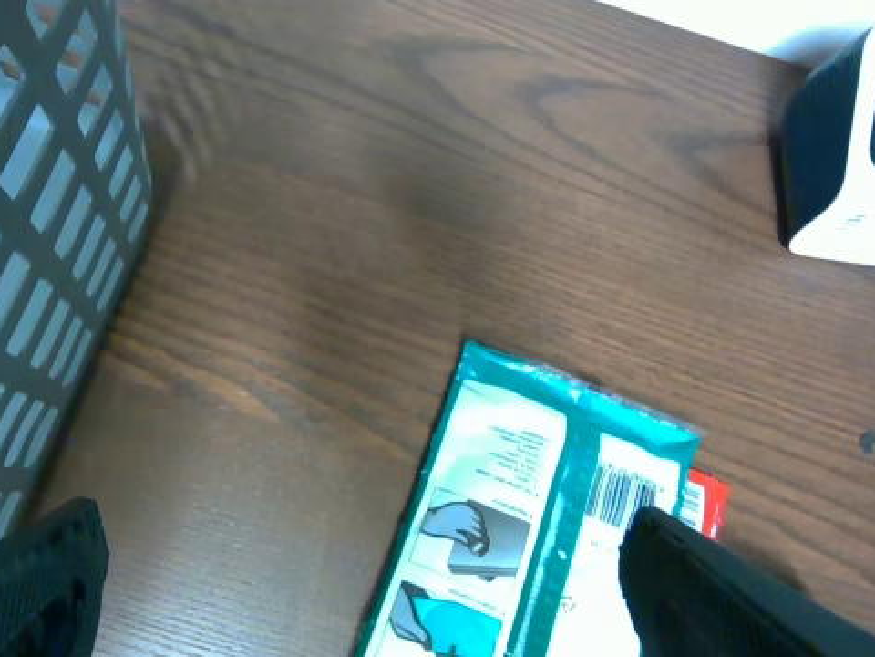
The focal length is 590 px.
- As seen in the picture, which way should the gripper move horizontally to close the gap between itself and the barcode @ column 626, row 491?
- Right.
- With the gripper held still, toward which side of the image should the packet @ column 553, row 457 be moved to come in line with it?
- Left.
